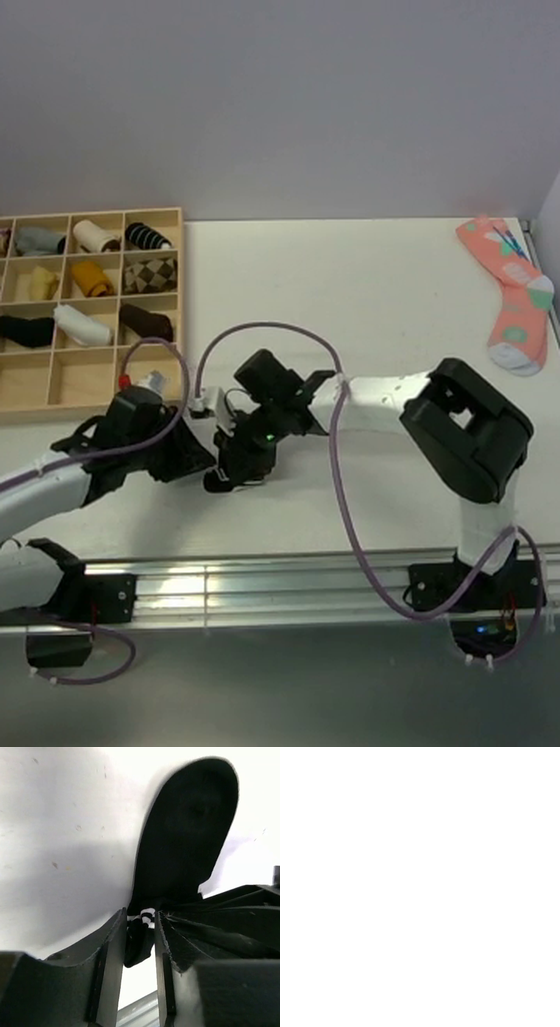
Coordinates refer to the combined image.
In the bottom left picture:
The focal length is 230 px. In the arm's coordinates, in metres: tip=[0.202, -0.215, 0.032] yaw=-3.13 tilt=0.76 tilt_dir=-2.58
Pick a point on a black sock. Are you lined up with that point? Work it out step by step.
Black sock: pixel (185, 834)
Spot straight below the gripper: (119, 899)
Error right in the image ≈ 0.055 m
Error up in the image ≈ 0.039 m
Image right, in the arm's axes = (cos(yaw), sin(yaw)) = (cos(-3.13), sin(-3.13)) = (-1.000, -0.012)
Image up, in the arm's axes = (-sin(yaw), cos(yaw)) = (0.012, -1.000)
Move = error right × image right + error up × image up = 0.055 × (-1.000, -0.012) + 0.039 × (0.012, -1.000) = (-0.055, -0.040) m
Target = tip + move = (0.202, -0.215) + (-0.055, -0.040) = (0.147, -0.255) m
Distance to move = √((-0.055)² + (-0.040)²) = 0.068 m
Lined up (within 0.02 m)? 0.068 ≥ 0.02, so no
